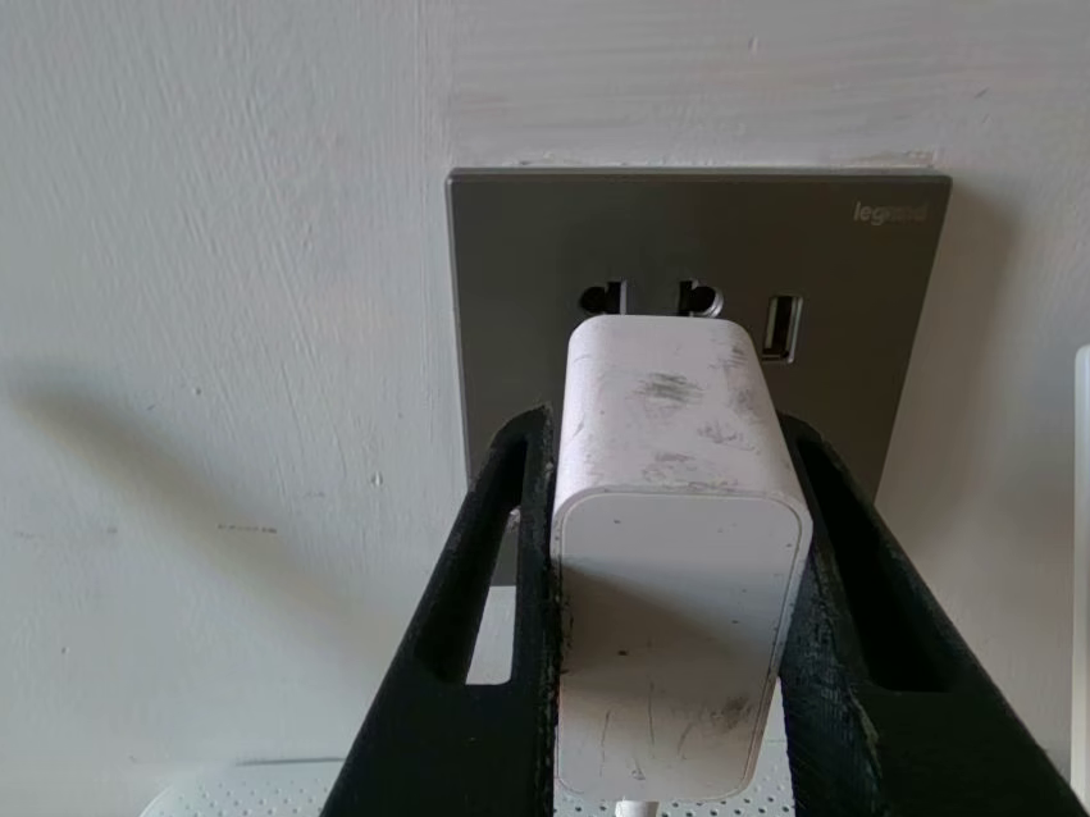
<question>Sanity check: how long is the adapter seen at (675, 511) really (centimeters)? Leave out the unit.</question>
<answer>7.0</answer>
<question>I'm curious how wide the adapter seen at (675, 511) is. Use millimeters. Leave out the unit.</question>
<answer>29</answer>
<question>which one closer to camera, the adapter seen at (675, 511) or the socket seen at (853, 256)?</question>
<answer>adapter</answer>
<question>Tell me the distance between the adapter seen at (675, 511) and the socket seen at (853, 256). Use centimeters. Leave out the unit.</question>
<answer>8.4</answer>
